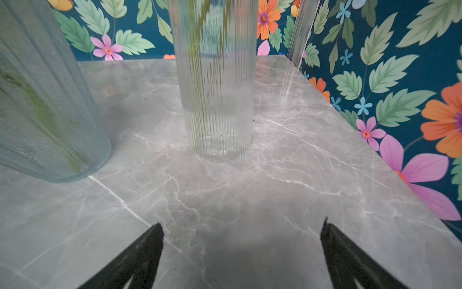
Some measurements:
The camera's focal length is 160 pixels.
<question>Compared with the jaws, is the stem located at [421, 137] on the left or the right?</question>
<answer>Right</answer>
